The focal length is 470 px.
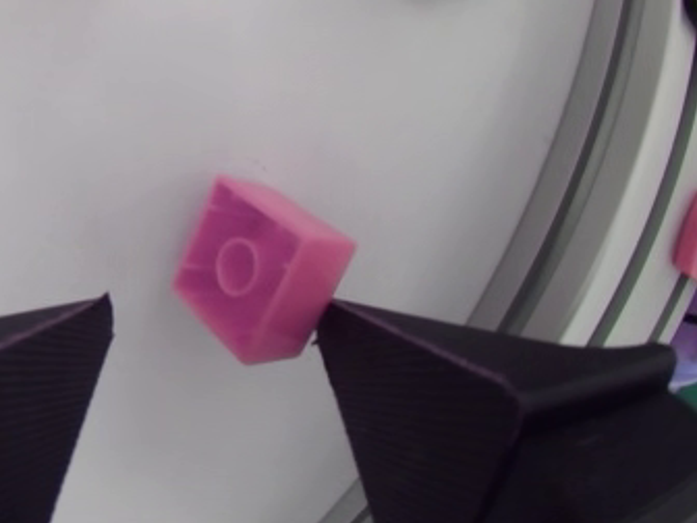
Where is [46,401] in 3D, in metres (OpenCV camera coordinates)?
(-0.049, 0.026, 0.066)

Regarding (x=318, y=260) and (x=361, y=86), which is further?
(x=361, y=86)

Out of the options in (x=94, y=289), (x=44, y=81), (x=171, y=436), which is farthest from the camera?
(x=171, y=436)

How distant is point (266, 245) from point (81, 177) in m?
0.053

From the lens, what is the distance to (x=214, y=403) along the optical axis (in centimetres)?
14.4

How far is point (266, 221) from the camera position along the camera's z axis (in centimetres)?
9.6

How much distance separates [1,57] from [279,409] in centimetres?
13.6

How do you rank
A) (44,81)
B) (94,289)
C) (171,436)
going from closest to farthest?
(44,81) < (94,289) < (171,436)

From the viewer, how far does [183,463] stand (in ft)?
0.496

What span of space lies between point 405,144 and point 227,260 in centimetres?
6.2

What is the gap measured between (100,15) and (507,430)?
0.116 meters

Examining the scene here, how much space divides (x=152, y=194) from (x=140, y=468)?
0.338 ft

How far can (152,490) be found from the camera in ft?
0.504

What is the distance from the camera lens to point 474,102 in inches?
5.16

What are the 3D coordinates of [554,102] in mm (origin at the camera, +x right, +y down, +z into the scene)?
(72, -48, 141)

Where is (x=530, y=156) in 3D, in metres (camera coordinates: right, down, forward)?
(0.061, -0.031, 0.145)

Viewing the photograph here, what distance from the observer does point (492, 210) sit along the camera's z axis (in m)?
0.148

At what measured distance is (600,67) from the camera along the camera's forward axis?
13.1cm

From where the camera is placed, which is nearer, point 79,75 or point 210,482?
point 79,75

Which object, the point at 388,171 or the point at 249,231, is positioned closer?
the point at 249,231

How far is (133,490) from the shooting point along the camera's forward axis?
0.151m

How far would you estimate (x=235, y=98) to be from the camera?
10.9 cm

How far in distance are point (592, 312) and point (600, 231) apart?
0.90 inches
